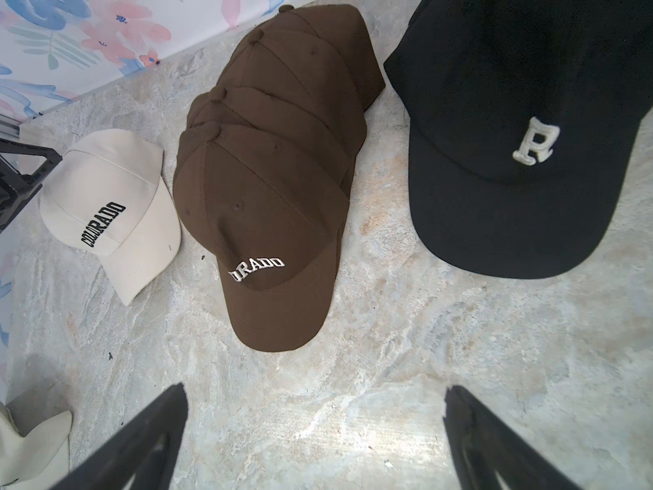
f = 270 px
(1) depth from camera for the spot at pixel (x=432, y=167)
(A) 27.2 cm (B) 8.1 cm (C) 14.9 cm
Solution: A
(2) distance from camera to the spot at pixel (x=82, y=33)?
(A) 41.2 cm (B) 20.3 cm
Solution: A
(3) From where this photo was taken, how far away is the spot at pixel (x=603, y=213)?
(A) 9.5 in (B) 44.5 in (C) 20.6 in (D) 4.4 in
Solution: A
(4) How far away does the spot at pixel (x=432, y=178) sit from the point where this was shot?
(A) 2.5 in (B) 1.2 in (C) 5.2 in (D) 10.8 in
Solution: D
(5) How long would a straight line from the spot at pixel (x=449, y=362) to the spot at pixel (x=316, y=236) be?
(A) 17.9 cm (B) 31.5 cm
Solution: A
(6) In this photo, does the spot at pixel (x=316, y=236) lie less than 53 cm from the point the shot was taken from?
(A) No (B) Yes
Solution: B
